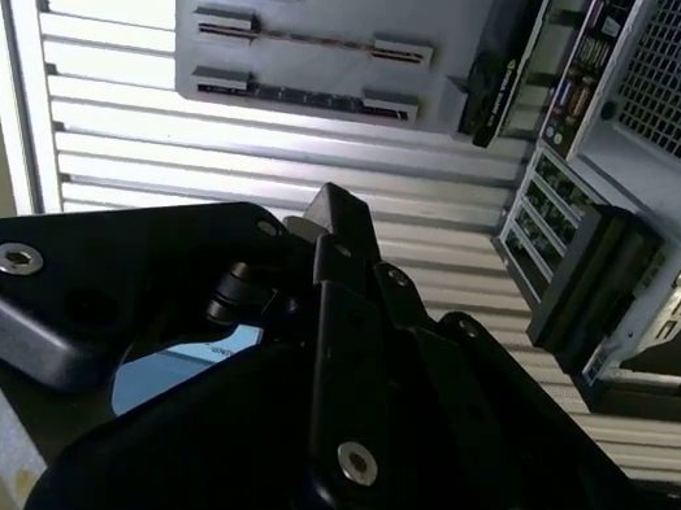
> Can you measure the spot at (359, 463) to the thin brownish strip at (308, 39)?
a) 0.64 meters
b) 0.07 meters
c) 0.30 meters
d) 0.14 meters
c
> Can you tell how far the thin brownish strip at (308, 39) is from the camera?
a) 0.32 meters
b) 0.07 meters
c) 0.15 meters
a
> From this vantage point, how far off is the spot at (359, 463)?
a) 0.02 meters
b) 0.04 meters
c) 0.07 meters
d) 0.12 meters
c
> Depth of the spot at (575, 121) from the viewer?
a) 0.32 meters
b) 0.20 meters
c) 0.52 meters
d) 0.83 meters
a
